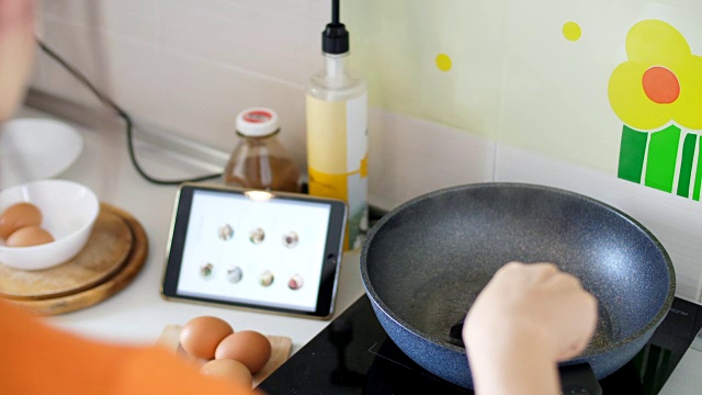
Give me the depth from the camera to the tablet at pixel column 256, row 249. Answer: 4.9 ft
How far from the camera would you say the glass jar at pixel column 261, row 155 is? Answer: 5.1 ft
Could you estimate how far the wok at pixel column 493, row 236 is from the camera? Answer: 4.8 ft
